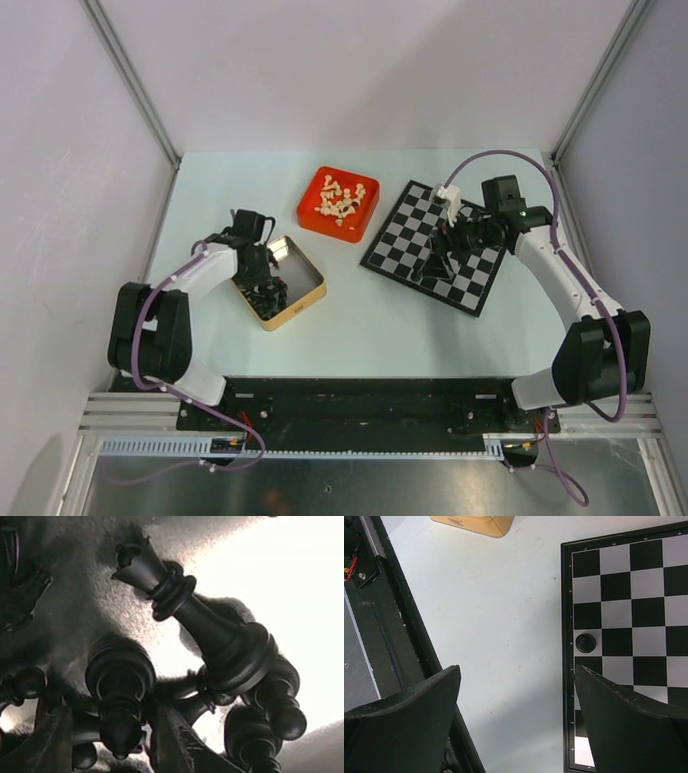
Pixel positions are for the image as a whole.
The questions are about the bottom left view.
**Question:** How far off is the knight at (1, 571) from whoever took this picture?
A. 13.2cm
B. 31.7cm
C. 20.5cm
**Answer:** A.

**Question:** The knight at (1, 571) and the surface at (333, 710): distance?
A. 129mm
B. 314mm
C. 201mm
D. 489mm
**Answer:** A.

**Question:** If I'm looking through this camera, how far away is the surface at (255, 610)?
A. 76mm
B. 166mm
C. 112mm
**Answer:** B.

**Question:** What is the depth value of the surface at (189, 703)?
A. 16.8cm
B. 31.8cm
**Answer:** A.

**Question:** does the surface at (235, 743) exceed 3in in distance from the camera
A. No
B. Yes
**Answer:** B.

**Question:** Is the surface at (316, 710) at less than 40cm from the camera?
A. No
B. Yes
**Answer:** B.

